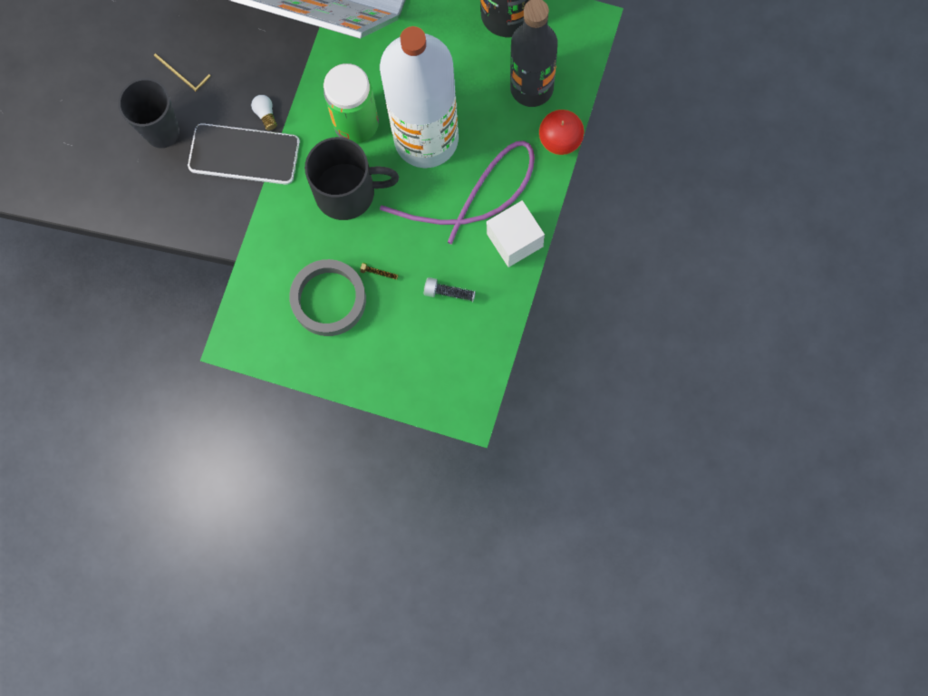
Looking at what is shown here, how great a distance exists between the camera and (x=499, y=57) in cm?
198.2

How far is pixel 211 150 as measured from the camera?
1.953 metres

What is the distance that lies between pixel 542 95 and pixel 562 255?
2.187ft

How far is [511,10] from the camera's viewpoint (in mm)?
1908

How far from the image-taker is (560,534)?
96.96 inches

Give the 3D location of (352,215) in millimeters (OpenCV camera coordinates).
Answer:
(-149, -177, 1920)

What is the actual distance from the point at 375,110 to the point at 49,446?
98.8 cm

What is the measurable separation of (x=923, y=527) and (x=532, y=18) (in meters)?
1.220

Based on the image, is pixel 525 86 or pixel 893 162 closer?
pixel 525 86

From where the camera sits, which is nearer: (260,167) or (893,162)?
(260,167)

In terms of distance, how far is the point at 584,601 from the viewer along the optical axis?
2437mm

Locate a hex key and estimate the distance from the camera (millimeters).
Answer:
[180,76], 1985 millimeters

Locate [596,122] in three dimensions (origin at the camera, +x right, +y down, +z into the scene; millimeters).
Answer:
(243, -411, 2628)

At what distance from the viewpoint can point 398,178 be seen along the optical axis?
1892mm

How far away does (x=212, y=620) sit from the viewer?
2.444 m

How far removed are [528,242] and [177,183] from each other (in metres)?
0.489

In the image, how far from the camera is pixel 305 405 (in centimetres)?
252.3

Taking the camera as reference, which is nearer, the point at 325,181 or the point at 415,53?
the point at 415,53
